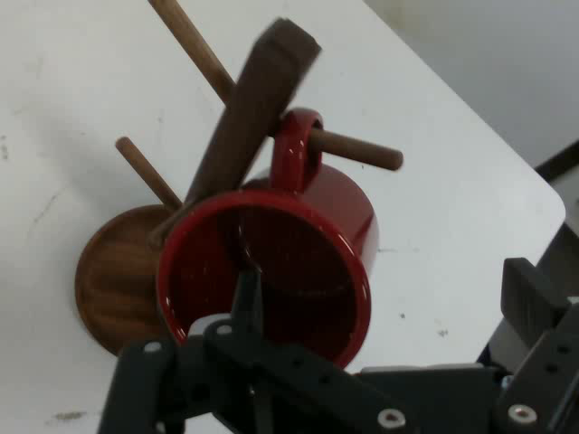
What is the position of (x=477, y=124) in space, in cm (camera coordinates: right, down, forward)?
(23.8, -11.8, 70.2)

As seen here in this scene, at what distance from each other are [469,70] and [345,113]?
0.580 meters

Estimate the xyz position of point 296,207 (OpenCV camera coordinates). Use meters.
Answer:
(0.003, -0.004, 0.232)

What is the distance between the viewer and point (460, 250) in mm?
603

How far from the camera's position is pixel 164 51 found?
0.566 m

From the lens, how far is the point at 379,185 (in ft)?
1.963

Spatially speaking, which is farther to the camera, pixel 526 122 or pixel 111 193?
pixel 526 122

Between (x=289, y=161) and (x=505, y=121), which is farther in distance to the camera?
(x=505, y=121)

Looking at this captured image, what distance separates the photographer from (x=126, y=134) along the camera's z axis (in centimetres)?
51.0

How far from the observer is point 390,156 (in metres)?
0.244

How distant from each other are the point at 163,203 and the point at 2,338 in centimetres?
15.6

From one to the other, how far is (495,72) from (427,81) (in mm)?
447

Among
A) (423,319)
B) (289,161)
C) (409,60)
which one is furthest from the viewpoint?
(409,60)

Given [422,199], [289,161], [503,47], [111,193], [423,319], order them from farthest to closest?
[503,47] → [422,199] → [423,319] → [111,193] → [289,161]

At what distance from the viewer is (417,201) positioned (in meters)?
0.609

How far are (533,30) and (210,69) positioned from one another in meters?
0.869

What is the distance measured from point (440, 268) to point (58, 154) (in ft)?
1.279

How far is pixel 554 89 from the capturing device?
1038 millimetres

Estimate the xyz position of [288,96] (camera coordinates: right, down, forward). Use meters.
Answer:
(-0.001, -0.054, 0.247)

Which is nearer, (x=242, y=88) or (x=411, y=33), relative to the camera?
(x=242, y=88)

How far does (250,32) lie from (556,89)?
68.4 cm

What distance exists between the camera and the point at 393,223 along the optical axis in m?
0.582

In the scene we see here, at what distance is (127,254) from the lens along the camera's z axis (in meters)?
0.443
